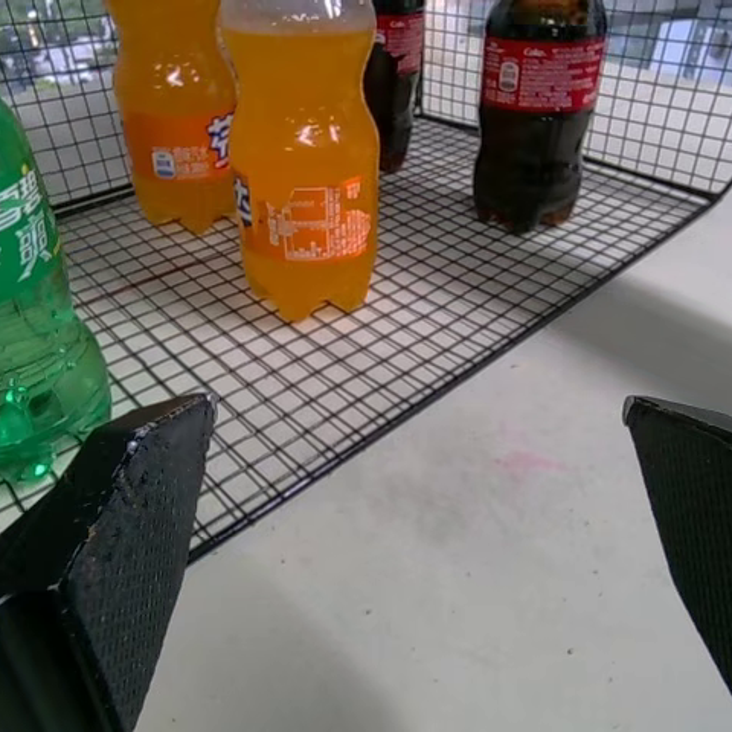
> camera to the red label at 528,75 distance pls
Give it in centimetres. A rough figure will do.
29cm
